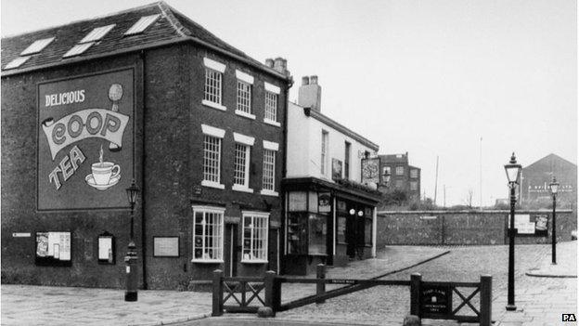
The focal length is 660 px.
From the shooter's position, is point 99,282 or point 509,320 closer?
point 509,320

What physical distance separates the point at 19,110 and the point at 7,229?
4.79m

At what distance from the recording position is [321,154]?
101 ft

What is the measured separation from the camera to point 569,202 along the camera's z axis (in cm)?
7394

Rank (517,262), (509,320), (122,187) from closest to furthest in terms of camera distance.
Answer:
(509,320) < (122,187) < (517,262)

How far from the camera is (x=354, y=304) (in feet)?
60.2

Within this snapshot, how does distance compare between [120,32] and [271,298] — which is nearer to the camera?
[271,298]

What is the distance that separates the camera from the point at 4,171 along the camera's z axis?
26.7 meters

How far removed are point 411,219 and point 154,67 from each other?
27.8m

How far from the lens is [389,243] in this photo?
155 feet

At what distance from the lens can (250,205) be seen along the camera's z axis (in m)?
25.8

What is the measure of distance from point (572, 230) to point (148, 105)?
30914mm

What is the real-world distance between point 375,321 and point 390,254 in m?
21.9

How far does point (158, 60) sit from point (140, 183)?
14.2 feet

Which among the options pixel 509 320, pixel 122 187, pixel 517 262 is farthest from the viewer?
pixel 517 262

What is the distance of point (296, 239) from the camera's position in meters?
27.6

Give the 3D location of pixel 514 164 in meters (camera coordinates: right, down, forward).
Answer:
(5.60, 0.05, 16.52)

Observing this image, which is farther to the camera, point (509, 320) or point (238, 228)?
point (238, 228)

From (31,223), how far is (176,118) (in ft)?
25.7

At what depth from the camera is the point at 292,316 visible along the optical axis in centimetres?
1569

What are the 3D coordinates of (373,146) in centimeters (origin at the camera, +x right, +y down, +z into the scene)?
(483, -96, 3816)

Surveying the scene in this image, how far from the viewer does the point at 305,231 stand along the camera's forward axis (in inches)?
1082

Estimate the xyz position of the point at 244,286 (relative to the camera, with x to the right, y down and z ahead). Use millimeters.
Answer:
(-1033, 2834, 15227)
